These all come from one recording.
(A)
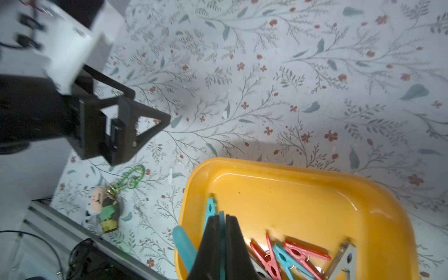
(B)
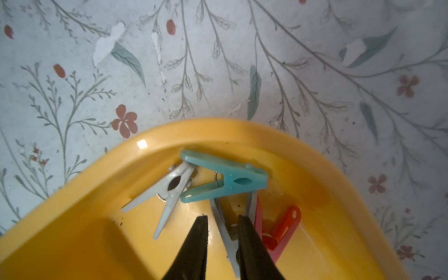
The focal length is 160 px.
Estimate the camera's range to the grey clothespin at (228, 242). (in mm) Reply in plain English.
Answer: Depth: 101 mm.
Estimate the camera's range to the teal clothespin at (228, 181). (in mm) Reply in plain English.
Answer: The teal clothespin at (228, 181) sits about 96 mm away.
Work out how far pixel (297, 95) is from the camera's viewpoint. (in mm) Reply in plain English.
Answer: Close to 103 mm.
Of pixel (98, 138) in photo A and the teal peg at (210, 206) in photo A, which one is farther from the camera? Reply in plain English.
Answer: My answer is the teal peg at (210, 206) in photo A.
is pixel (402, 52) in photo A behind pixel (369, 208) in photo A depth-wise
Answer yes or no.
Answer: yes
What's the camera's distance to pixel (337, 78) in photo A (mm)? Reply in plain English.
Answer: I'd estimate 260 mm.
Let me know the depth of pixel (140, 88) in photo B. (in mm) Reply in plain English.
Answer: Its depth is about 104 mm.
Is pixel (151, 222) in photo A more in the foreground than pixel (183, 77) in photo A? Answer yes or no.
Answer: yes
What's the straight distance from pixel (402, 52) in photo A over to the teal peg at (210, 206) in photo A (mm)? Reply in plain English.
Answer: The distance is about 376 mm.
